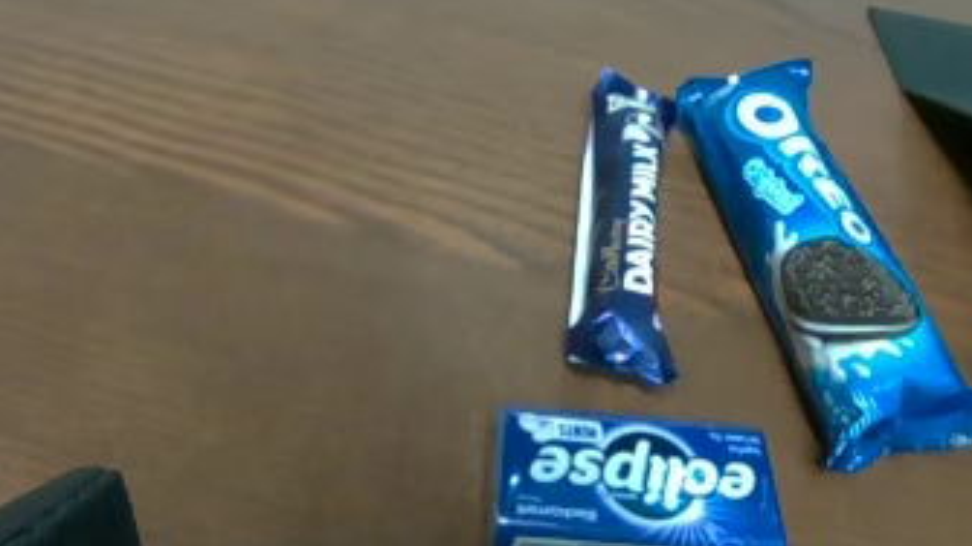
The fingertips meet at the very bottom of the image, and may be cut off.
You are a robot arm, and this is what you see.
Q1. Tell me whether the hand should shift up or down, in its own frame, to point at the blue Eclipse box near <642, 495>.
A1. down

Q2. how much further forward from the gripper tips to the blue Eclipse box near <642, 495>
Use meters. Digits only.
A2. 0.115

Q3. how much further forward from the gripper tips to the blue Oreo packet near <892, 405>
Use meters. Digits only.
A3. 0.145

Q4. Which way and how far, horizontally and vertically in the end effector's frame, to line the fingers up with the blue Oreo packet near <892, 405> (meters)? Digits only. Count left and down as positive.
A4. [-0.096, 0.102]

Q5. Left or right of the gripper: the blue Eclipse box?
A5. right

